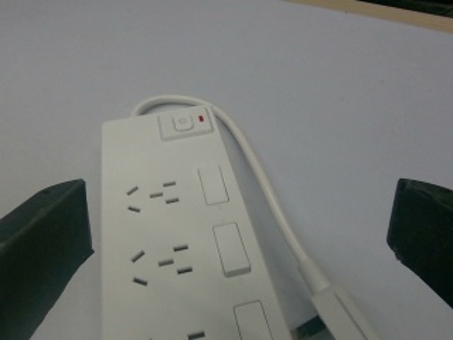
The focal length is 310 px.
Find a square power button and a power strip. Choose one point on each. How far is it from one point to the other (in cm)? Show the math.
Square power button: pixel (186, 123), depth ~ 22.4 cm
Power strip: pixel (187, 288), depth ~ 15.5 cm
Offset in the image plane ~ 9.3 cm
Depth offset = 22.4 - 15.5 = 6.9 cm
Straight-line distance = sqrt(offset in the image plane**2 + depth offset**2) = sqrt(9.3**2 + 6.9**2) = 11.6 cm
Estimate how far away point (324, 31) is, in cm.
34.7
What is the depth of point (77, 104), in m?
0.285
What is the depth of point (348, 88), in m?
0.284
